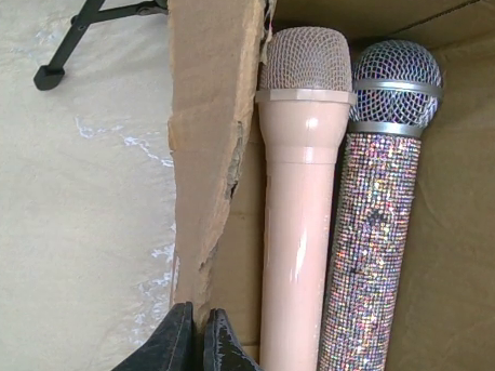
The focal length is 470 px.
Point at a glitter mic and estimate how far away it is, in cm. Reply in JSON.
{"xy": [396, 73], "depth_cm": 23.3}
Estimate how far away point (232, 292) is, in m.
0.264
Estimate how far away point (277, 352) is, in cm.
25.9
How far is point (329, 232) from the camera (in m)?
0.249
